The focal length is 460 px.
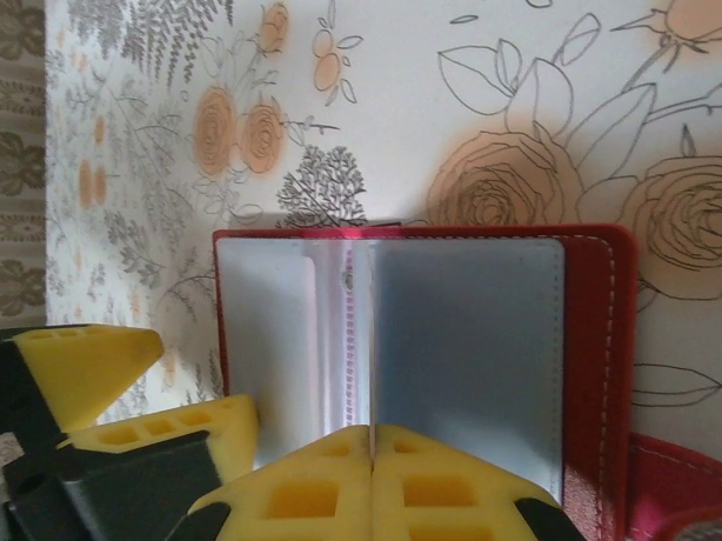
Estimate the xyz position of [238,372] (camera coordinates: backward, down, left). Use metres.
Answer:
(-0.184, 0.041, 0.049)

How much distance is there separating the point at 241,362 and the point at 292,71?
11.1cm

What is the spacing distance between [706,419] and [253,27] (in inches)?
7.45

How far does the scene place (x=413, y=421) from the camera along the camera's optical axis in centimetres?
12.1

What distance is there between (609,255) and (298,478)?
0.069 metres

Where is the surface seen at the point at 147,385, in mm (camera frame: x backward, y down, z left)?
(-284, 71, 132)

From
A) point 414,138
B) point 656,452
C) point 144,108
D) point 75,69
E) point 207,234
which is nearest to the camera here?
point 656,452

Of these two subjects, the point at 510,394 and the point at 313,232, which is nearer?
the point at 510,394

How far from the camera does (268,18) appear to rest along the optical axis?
6.80 inches

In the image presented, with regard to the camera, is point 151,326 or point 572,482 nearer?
point 572,482

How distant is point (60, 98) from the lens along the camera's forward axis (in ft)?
1.340

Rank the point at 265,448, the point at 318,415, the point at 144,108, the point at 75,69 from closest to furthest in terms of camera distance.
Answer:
the point at 318,415 → the point at 265,448 → the point at 144,108 → the point at 75,69

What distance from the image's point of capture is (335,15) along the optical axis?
14.6 cm

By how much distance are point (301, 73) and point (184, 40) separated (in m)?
0.103

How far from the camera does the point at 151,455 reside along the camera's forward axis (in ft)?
0.409

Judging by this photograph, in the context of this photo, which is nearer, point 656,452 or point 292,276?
point 656,452

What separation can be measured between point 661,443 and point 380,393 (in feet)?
0.219

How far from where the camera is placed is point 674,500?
0.084m

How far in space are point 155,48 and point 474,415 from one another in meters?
0.252

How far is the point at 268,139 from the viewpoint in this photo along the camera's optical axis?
17.6cm

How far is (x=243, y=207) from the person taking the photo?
7.52 inches

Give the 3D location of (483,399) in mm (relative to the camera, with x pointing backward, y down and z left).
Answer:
(-106, 30, -29)

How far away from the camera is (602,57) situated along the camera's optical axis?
0.298 feet
